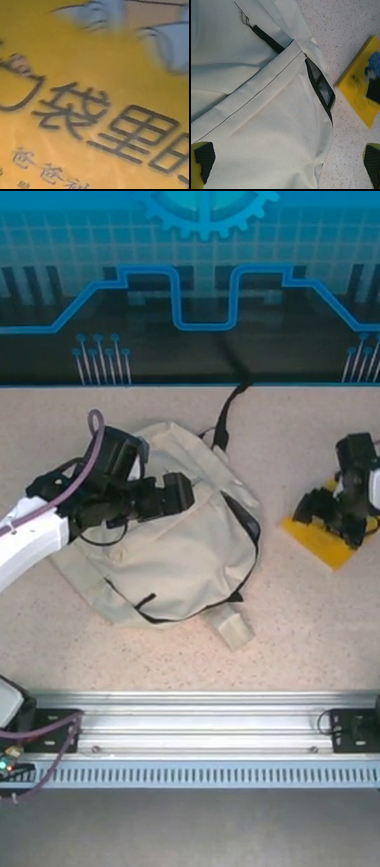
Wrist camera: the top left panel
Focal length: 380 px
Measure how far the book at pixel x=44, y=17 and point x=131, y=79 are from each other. 2.3 cm
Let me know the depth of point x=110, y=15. 8.0 cm
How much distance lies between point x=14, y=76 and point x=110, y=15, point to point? 2.8 cm
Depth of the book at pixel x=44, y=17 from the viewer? 8.3 cm
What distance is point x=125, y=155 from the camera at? 9.5 cm
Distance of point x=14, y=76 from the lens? 9.1 cm
